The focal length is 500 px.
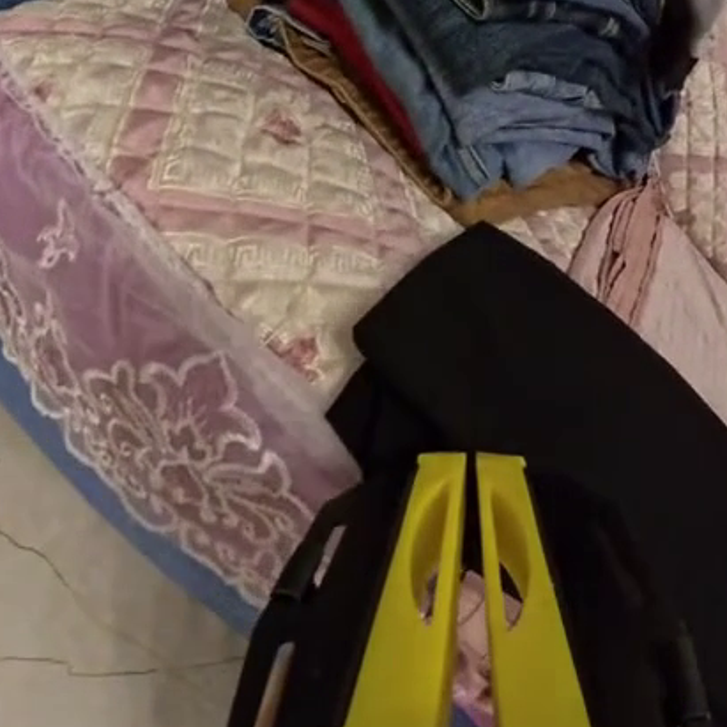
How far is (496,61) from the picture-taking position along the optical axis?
828 mm

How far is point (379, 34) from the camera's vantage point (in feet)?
2.975

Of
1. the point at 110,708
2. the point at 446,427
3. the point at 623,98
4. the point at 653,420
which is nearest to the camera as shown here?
the point at 446,427

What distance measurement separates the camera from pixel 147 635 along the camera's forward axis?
1632mm

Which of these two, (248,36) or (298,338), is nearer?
(298,338)

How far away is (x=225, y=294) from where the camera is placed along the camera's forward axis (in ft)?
2.277

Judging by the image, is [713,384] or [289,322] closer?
[289,322]

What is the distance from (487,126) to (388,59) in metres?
0.239

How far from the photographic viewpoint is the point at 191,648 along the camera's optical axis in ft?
5.491

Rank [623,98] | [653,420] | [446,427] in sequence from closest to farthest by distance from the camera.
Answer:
[446,427], [653,420], [623,98]

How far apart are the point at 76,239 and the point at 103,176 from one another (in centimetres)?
10.5

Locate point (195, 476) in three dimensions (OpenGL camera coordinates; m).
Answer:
(-0.262, -0.162, -0.742)

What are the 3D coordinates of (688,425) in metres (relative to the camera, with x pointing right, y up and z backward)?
(0.662, -0.107, -0.869)

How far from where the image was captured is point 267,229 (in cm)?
77.2

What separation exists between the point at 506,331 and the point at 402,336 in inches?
8.02

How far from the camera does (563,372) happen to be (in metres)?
0.788

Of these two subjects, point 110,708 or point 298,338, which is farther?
point 110,708

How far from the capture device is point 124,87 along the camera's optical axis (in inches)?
33.20

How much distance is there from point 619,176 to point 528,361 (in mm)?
1190

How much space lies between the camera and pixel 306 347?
0.685 m

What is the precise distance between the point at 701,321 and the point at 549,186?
0.642m

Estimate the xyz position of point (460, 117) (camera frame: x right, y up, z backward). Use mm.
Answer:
(161, 469, -888)

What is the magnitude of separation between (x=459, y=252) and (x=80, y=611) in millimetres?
1728
